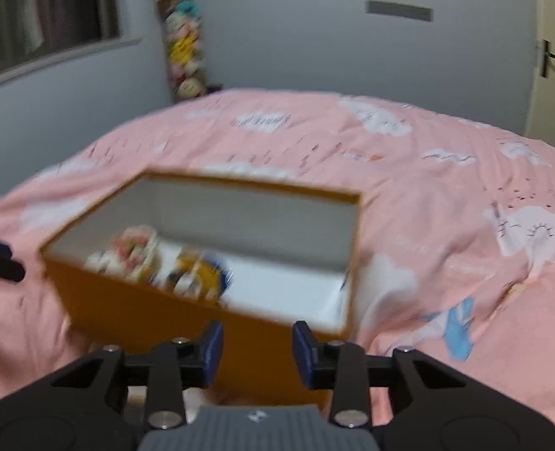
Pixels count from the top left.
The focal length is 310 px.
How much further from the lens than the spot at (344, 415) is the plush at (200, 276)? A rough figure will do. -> Approximately 274 mm
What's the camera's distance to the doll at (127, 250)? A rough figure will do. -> Approximately 333 mm
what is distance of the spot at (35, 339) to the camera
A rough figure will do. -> Approximately 277 mm
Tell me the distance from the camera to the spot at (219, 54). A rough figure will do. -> Approximately 2119 mm
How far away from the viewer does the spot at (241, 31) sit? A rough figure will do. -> Approximately 1968 mm
